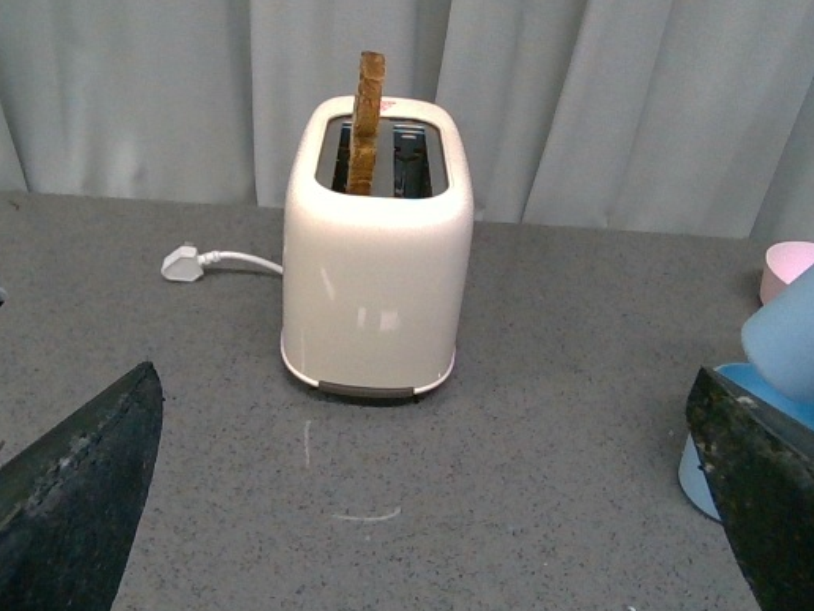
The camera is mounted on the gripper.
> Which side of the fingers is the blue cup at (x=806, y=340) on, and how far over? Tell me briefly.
It comes to 9.5 inches to the right.
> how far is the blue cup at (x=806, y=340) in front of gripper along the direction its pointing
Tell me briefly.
Still 8.1 inches.
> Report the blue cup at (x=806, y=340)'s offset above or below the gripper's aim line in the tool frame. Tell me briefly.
It's 5.6 inches down.
